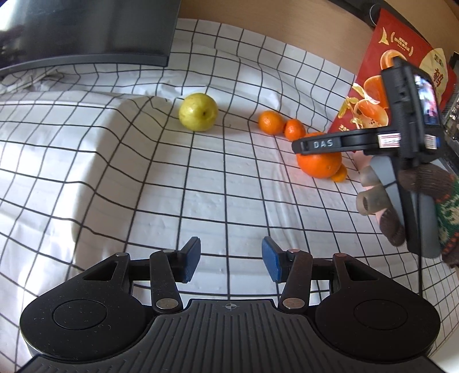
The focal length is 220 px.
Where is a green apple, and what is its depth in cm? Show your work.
Position in the image: (198, 112)
Edges: (181, 104), (215, 120)
Size in the image = √((215 − 181)² + (120 − 104)²) = 38 px
Real size ≈ 5.3 cm
Depth = focal length × real size / size in the image = 220 × 5.3 / 38 = 30.7 cm
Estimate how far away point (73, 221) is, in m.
0.15
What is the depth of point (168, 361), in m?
0.04
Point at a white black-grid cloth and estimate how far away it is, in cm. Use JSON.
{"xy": [102, 172], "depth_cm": 19.4}
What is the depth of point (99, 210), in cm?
17.6
